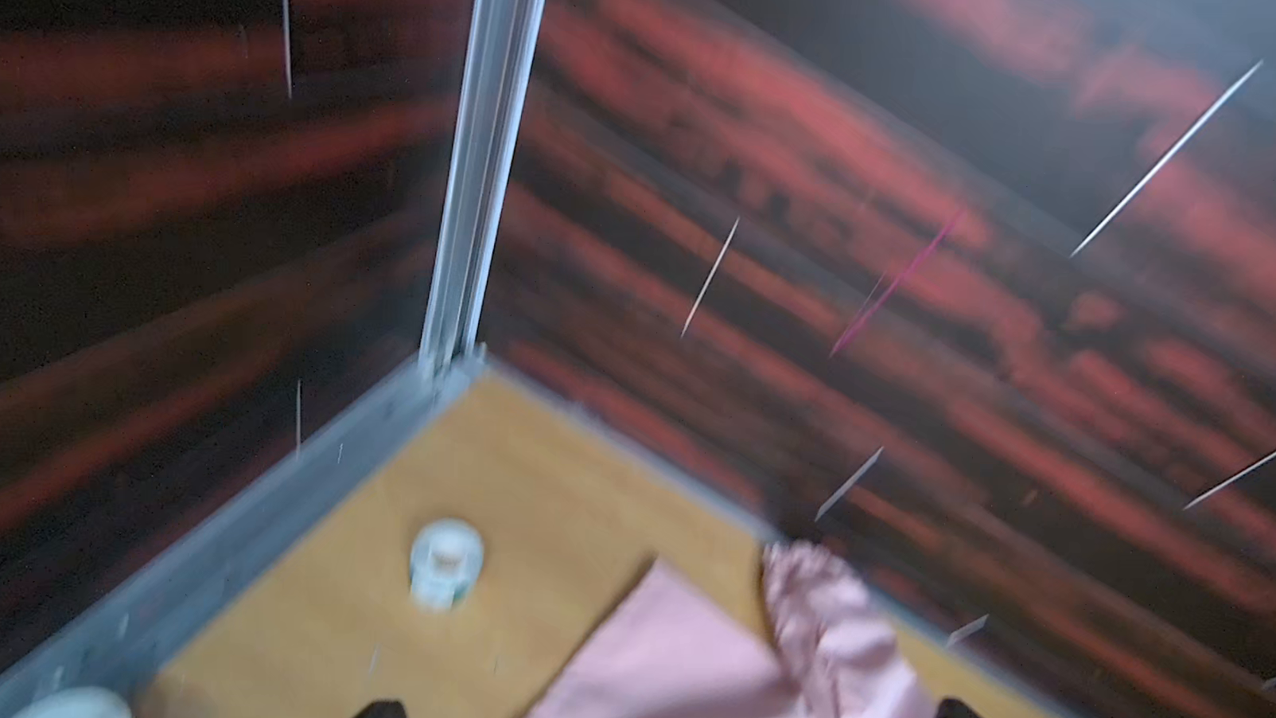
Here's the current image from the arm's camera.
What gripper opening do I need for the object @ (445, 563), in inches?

2.1 inches

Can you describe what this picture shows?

A blurry view into the corner of an enclosure with dark, red-streaked walls and a tan floor, where some pink fabric and a small white round object are lying.

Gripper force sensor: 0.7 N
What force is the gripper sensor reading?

0.7 N

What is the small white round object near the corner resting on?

The tan, wood-like surface

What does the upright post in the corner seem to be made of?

Metal, perhaps aluminium

